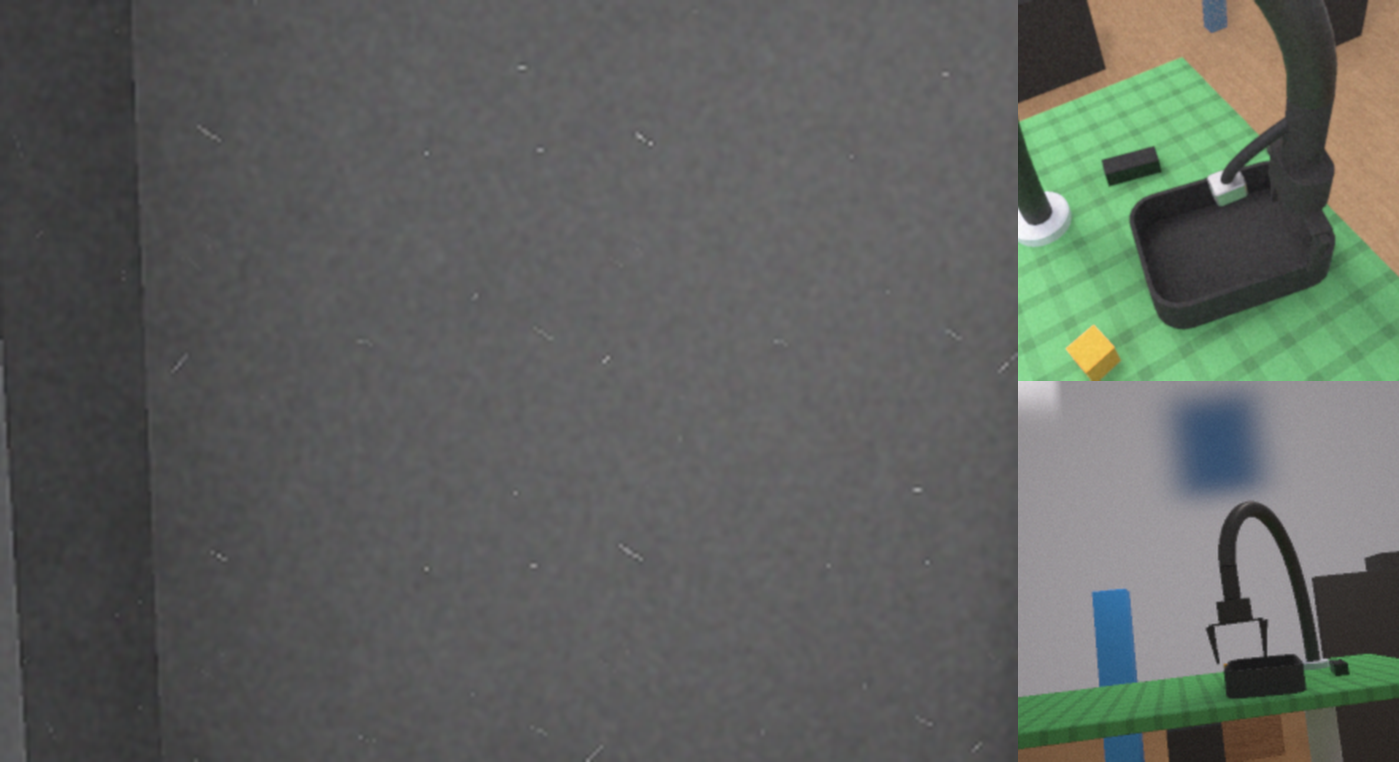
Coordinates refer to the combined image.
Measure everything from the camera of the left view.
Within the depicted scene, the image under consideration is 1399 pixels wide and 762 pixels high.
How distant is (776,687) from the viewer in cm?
18.6

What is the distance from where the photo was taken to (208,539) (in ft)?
0.57

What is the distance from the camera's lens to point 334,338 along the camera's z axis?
170 mm

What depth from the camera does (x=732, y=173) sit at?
17.2 centimetres

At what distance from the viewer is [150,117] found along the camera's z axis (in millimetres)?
163

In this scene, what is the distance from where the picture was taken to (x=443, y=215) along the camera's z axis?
16.9cm

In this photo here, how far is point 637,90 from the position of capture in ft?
0.55

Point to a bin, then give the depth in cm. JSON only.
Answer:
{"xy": [633, 368], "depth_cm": 17.5}

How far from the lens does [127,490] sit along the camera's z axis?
6.21 inches
